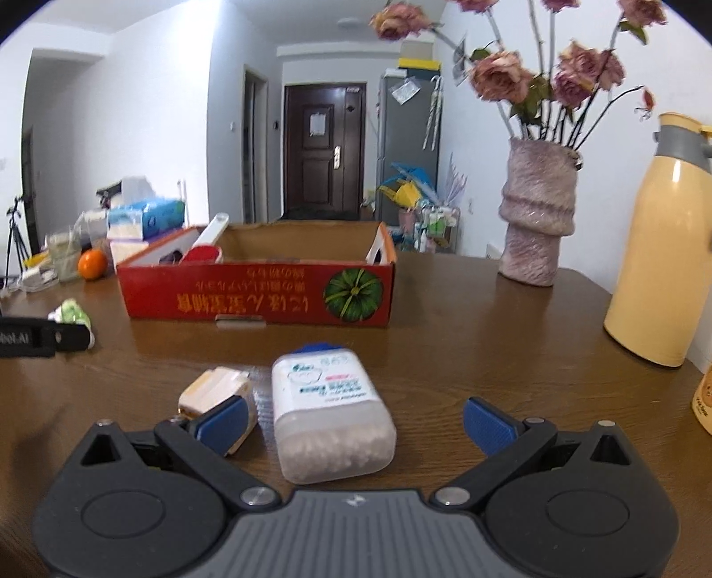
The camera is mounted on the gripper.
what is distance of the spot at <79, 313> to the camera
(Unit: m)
Its depth is about 0.300 m.
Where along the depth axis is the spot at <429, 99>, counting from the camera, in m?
Approximately 2.462 m.
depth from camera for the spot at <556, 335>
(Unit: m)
The spot at <556, 335> sits about 0.350 m away.
